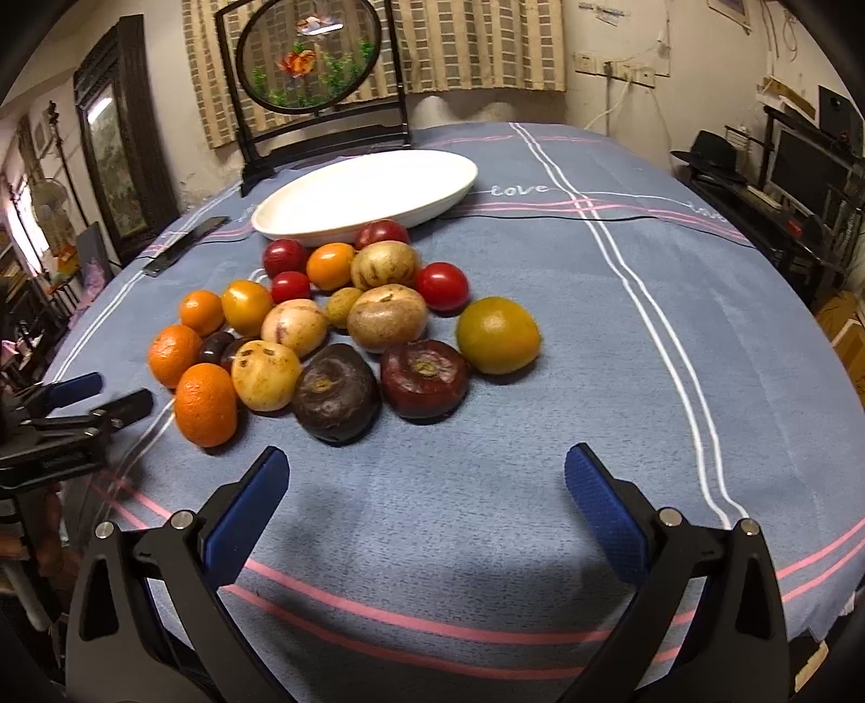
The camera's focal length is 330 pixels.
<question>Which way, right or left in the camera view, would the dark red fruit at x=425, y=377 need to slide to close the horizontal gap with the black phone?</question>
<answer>left</answer>
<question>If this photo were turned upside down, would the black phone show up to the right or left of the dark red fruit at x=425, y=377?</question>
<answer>right</answer>
